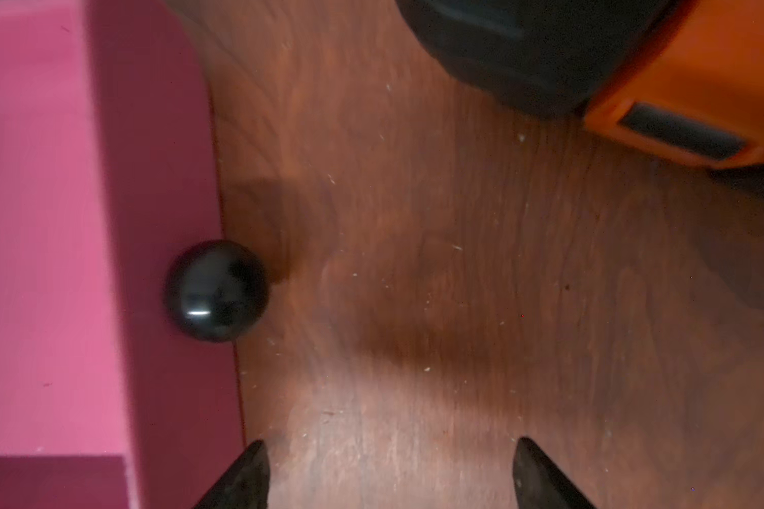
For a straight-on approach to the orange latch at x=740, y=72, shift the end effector 0.055m right and 0.089m up.
